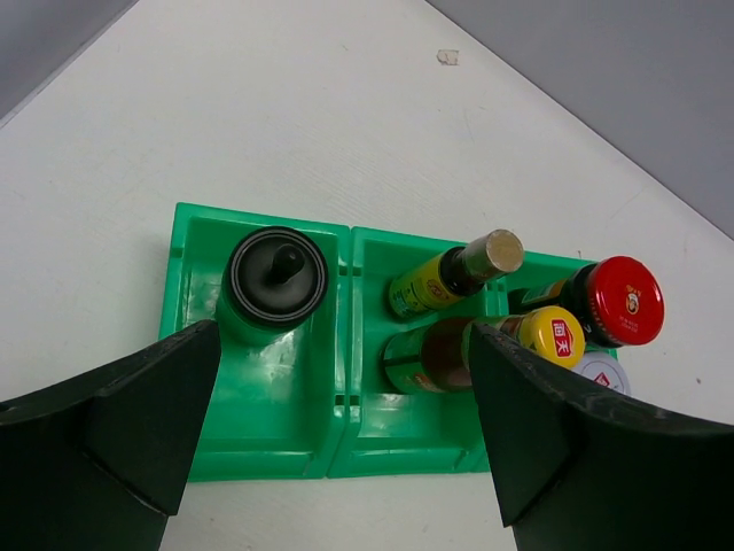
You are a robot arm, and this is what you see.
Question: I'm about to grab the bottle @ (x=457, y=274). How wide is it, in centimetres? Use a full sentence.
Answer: The bottle @ (x=457, y=274) has a width of 3.4 cm.

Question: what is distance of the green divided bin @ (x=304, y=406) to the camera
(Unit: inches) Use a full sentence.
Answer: Measured from the camera, the green divided bin @ (x=304, y=406) is 14.2 in away.

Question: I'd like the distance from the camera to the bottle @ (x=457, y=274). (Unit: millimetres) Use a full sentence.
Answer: The camera sees the bottle @ (x=457, y=274) at a depth of 303 mm.

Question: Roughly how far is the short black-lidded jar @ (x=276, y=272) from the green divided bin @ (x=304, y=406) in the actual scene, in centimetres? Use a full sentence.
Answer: The distance from the short black-lidded jar @ (x=276, y=272) to the green divided bin @ (x=304, y=406) is 15.2 cm.

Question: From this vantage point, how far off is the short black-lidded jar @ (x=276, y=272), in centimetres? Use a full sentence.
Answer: Measured from the camera, the short black-lidded jar @ (x=276, y=272) is 25.2 cm away.

